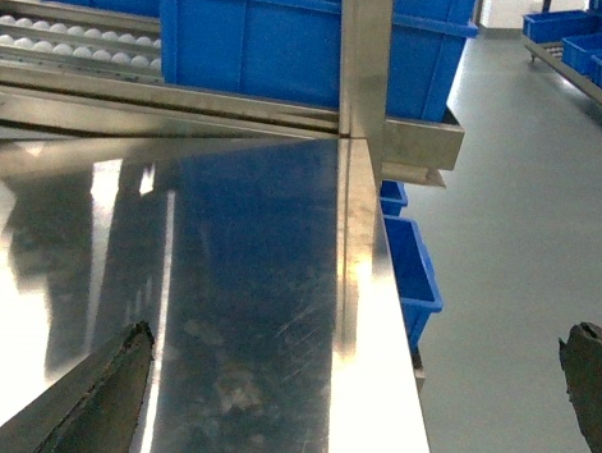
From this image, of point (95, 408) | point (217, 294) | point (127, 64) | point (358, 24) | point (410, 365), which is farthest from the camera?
point (127, 64)

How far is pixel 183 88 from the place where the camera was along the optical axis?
0.770 meters

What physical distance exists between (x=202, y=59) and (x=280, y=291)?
49.3cm

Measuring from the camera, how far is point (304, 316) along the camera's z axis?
1.350ft

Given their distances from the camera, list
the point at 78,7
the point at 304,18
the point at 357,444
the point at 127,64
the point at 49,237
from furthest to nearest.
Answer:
the point at 78,7, the point at 127,64, the point at 304,18, the point at 49,237, the point at 357,444

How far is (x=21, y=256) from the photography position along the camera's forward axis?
484mm

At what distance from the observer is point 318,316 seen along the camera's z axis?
0.411m

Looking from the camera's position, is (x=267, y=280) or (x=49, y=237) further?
(x=49, y=237)

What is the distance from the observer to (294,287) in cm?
44.6

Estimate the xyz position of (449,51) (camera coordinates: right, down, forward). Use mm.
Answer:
(220, -259, 754)

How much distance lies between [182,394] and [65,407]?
283 millimetres

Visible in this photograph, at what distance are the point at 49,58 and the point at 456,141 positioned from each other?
73.3 centimetres

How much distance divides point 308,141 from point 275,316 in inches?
15.01

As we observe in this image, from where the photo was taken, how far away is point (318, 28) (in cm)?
75.0

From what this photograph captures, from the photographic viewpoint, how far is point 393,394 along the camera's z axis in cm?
34.3

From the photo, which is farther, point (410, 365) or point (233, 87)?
point (233, 87)

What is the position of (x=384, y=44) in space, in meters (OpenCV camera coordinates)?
(0.109, -0.239, 0.669)

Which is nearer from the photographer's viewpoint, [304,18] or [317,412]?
[317,412]

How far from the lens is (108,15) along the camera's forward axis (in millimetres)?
1145

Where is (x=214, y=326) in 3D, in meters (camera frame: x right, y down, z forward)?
(-0.068, 0.079, 0.402)

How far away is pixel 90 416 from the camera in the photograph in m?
0.081

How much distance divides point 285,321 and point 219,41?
527mm

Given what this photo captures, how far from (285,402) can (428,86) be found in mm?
593
